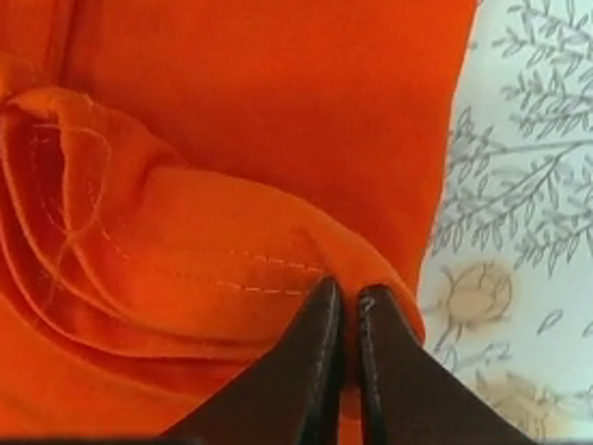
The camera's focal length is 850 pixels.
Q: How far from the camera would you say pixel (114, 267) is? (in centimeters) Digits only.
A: 16.7
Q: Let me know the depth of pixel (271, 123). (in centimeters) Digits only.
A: 22.2
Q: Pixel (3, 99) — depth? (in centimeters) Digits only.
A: 16.9
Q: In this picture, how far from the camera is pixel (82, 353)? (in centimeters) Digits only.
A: 18.0
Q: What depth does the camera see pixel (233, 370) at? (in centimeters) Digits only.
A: 17.2
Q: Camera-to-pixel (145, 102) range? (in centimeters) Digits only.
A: 22.4
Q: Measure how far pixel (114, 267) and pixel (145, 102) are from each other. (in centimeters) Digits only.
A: 7.1
